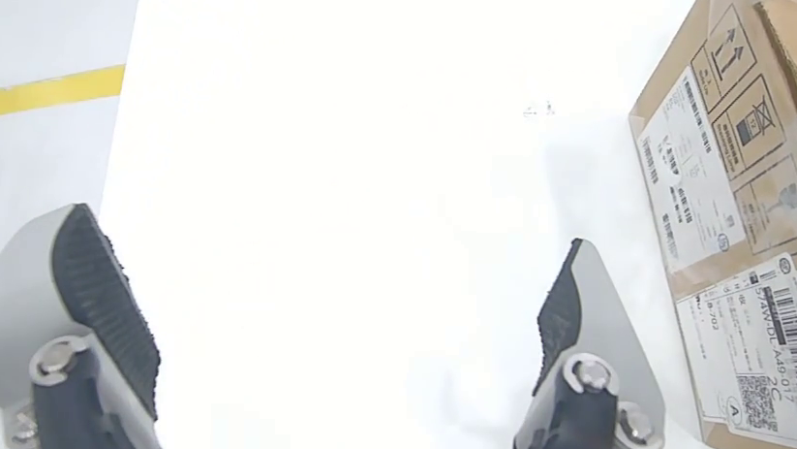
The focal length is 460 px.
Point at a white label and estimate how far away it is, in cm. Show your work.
Pixel: (759, 343)
Edge pixels: (739, 274), (789, 446)
Size in the image = √((789 − 739)² + (446 − 274)²) = 179 px
Actual size ≈ 8.2 cm
Depth = focal length × actual size / size in the image = 460 × 8.2 / 179 = 21.1 cm
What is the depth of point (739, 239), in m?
0.225
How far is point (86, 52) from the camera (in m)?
1.387
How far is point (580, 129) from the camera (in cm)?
35.6
